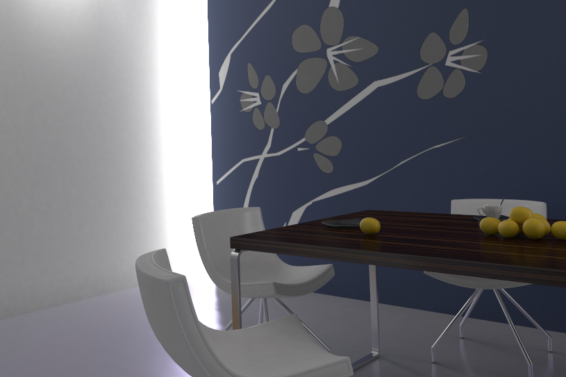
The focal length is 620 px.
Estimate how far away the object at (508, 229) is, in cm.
229.6
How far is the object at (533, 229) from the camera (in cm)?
223.9
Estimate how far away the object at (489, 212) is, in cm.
277.3
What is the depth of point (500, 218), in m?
2.765
